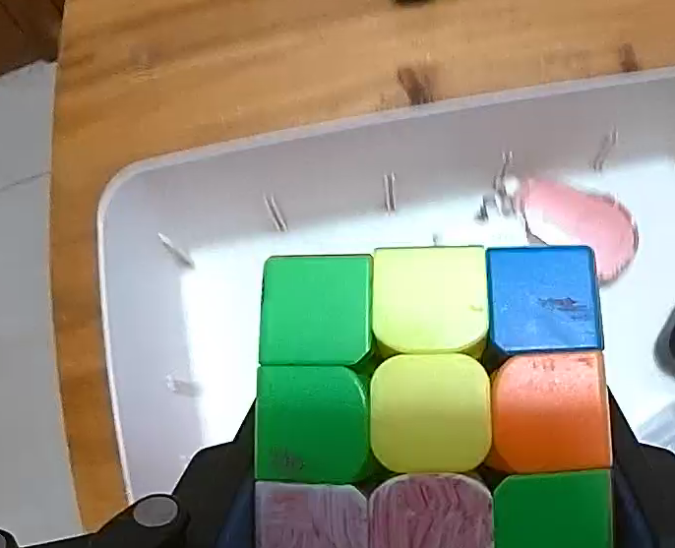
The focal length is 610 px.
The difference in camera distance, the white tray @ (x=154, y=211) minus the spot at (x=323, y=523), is 18.6 cm.
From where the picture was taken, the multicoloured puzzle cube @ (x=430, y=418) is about 8.4 cm away.
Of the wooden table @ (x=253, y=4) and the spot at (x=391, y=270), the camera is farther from the wooden table @ (x=253, y=4).
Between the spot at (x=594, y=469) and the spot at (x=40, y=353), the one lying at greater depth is the spot at (x=40, y=353).
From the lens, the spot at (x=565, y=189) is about 29.0 cm away.
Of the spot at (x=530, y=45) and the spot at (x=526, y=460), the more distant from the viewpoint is the spot at (x=530, y=45).
